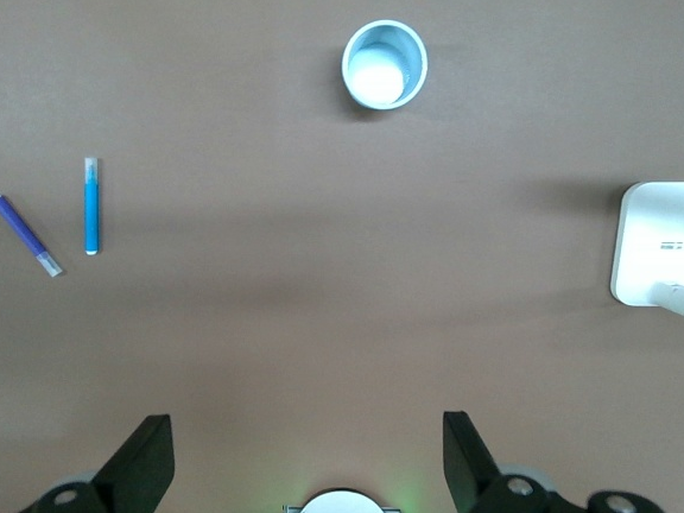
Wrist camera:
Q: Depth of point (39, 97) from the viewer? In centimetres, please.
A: about 58.4 centimetres
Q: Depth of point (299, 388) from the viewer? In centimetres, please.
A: about 68.2 centimetres
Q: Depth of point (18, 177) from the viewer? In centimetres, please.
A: about 61.0 centimetres
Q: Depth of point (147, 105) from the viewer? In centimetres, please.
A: about 58.6 centimetres
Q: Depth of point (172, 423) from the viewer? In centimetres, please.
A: about 70.0 centimetres
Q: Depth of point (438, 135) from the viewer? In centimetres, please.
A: about 59.1 centimetres
